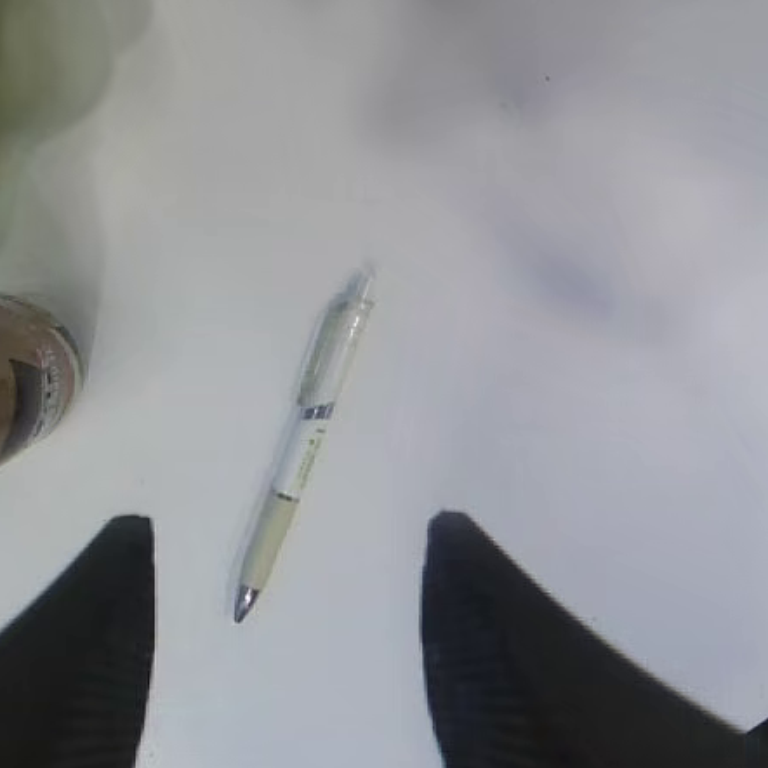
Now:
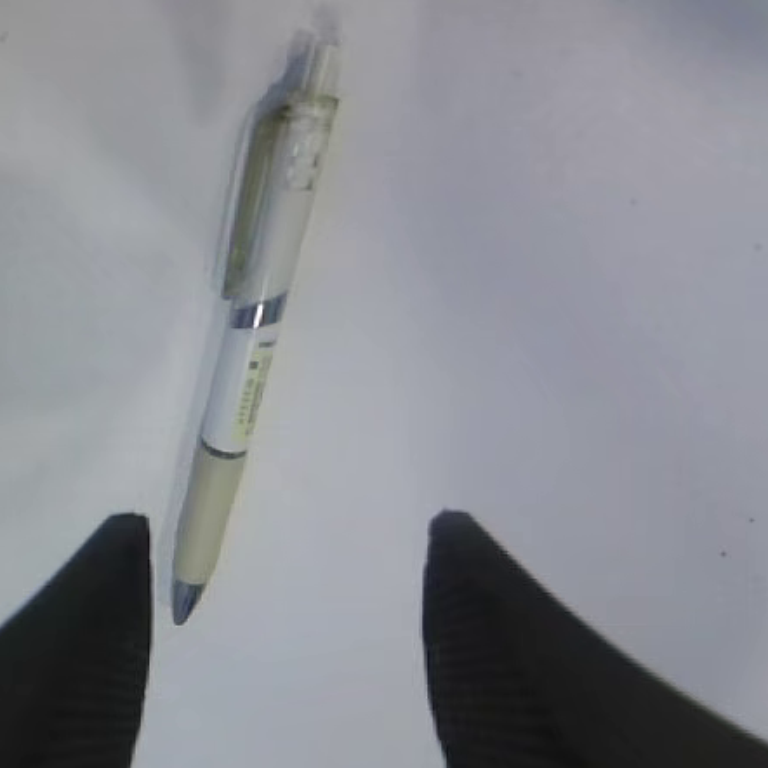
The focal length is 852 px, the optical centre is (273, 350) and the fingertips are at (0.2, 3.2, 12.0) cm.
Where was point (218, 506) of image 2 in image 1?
[276, 533]
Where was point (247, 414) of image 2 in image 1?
[303, 473]
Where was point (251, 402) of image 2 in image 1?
[306, 465]
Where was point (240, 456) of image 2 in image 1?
[295, 500]
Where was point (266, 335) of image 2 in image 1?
[320, 425]
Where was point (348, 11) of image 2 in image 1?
[381, 262]
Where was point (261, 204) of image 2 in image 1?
[325, 352]
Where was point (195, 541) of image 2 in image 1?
[258, 556]
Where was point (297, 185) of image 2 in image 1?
[347, 343]
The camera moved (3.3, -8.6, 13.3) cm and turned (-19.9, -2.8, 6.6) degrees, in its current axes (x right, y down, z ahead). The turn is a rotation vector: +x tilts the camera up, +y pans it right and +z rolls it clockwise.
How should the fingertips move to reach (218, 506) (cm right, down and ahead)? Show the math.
In image 1: (276, 533)
Lens distortion: small
Corrected for the turn = (276, 533) rotated by (19.9, 2.8, -6.6) degrees = (321, 230)
Shift in y = 230 - 506 = -276 px
Pixels from centre = 230 - 350 = -120 px
Depth = (focal length * move down - pixels from centre * move ahead) / shift = (852 * (-8.6) - (-120) * 13.3) / (-276) = (-7327.2 - (-1596)) / (-276) = -5731.2 / (-276) = 20.8 cm
Right of the camera = (x - centre x) * depth / focal length = (218 - 273) * 20.8 / 852 = -1.3 cm
Down from the camera = (y - centre y) * depth / focal length = (506 - 350) * 20.8 / 852 = 3.8 cm
Offset = (right, down, depth) - fingertips = (-1.3, 3.8, 20.8) - (0.2, 3.2, 12.0) = (-1.5, 0.6, 8.8) cm
Between the fingers? no
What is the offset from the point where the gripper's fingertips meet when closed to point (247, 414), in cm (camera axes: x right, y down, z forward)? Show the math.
In image 1: (303, 473)
Lens distortion: small
Corrected for the turn = (303, 473) rotated by (19.9, 2.8, -6.6) degrees = (343, 167)
Shift in y = 167 - 414 = -247 px
Pixels from centre = 167 - 350 = -183 px
Depth = (focal length * move down - pixels from centre * move ahead) / shift = (852 * (-8.6) - (-183) * 13.3) / (-247) = (-7327.2 - (-2433.9)) / (-247) = -4893.3 / (-247) = 19.8 cm
Right of the camera = (x - centre x) * depth / focal length = (247 - 273) * 19.8 / 852 = -0.6 cm
Down from the camera = (y - centre y) * depth / focal length = (414 - 350) * 19.8 / 852 = 1.5 cm
Offset = (right, down, depth) - fingertips = (-0.6, 1.5, 19.8) - (0.2, 3.2, 12.0) = (-0.8, -1.7, 7.8) cm
Between the fingers? no
